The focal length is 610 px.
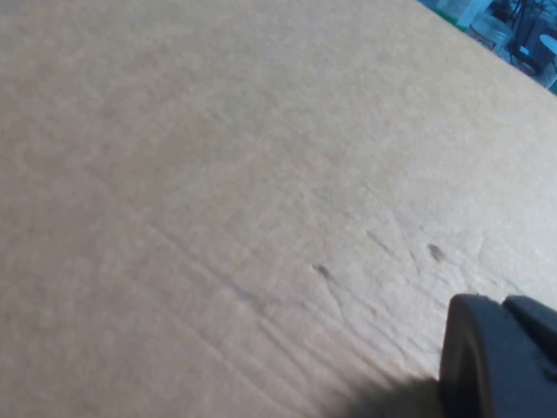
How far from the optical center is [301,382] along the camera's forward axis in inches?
4.35

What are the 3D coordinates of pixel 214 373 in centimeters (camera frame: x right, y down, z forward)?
(-1.1, 2.8, 10.5)

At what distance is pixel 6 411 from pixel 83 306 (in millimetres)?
21

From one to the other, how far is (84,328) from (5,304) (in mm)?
13

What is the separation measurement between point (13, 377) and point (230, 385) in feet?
0.114

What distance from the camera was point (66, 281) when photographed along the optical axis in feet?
0.344

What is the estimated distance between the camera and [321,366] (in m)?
0.115

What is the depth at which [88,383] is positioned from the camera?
9.5 centimetres

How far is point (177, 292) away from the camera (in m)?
0.113

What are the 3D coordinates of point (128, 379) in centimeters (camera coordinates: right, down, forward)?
(-2.4, 2.8, 9.8)

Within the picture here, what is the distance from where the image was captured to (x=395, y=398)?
0.117 metres

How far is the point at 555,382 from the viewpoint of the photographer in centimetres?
8.6

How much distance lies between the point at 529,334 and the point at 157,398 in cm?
6.2

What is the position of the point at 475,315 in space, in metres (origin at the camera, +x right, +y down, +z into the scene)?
(0.033, 0.018, 0.105)

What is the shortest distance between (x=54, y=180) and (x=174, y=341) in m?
0.041

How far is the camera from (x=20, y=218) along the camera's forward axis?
11.0cm

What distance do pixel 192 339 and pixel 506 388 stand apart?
52 mm

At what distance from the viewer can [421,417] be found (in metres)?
0.116
